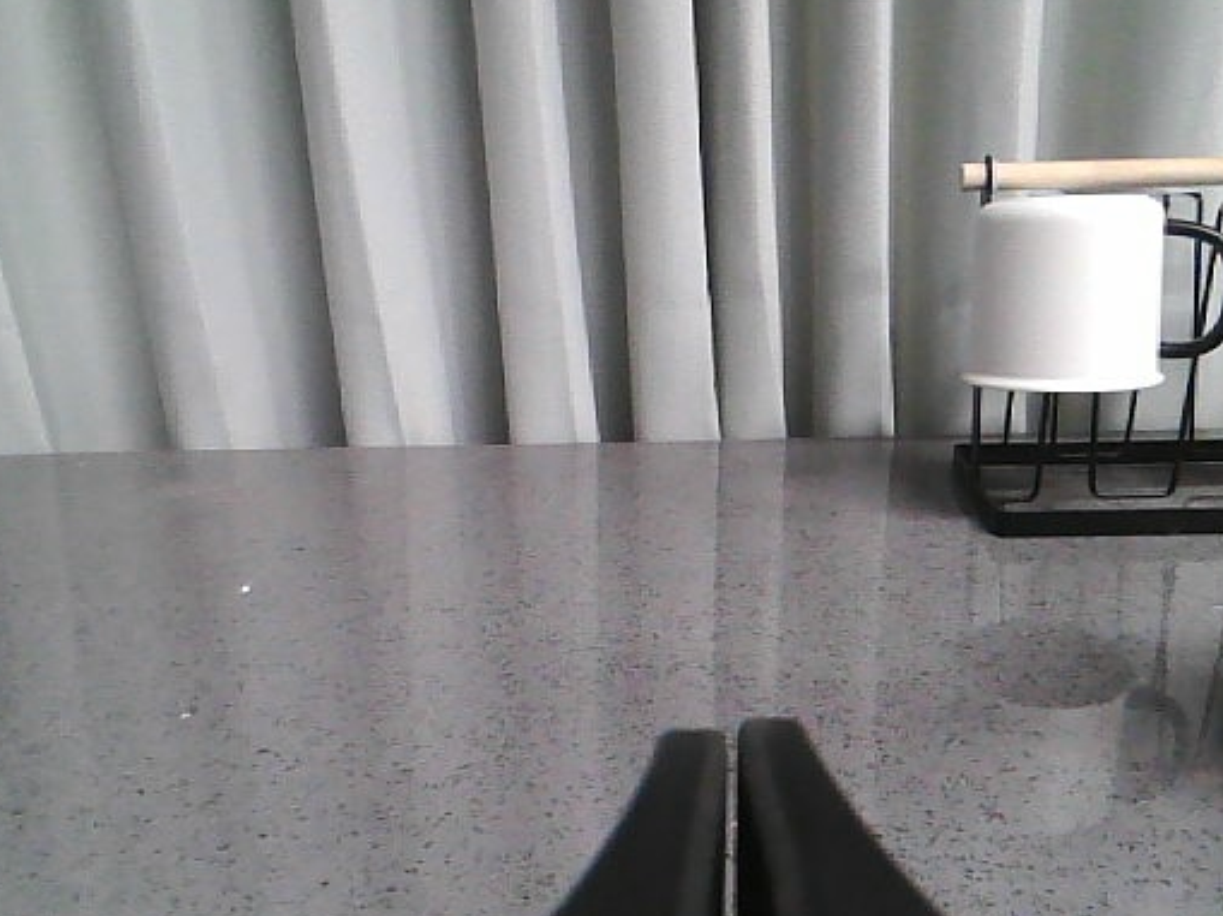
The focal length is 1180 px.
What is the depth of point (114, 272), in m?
0.764
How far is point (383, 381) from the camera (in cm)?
76.6
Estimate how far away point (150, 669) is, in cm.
46.4
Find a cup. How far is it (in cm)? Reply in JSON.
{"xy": [1070, 265], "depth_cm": 53.4}
